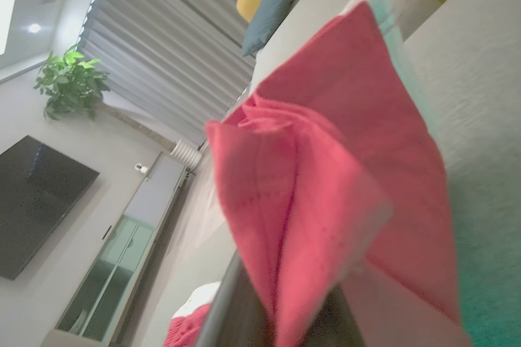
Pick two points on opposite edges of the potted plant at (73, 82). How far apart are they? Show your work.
Physical span ≈ 73.6 cm
Endpoints: (53, 118), (85, 61)
Apparent span = √((85 - 53)² + (118 - 61)²) = 65 px
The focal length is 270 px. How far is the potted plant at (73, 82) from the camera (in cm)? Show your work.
Depth = focal length × physical span / apparent span = 270 × 73.6 / 65 = 305.7 cm
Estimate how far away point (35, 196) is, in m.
2.16
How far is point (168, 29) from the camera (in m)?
3.35
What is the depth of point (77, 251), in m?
2.16
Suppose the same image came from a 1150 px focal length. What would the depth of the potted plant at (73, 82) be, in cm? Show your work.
Depth = focal length × physical span / apparent span = 1150 × 73.6 / 65 = 1302.2 cm
